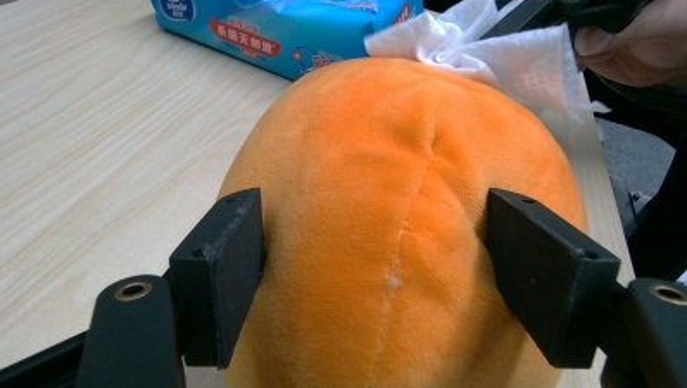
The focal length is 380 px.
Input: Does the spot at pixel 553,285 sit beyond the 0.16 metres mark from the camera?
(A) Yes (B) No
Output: B
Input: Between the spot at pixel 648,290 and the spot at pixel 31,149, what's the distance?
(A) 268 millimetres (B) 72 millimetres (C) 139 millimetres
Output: A
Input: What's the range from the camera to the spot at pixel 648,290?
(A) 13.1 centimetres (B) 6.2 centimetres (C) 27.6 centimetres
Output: B
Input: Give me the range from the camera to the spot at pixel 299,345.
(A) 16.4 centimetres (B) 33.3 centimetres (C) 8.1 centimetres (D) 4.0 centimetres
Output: C
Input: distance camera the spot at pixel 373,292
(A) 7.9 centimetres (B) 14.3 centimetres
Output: A
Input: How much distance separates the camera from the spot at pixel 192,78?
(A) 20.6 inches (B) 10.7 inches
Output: B
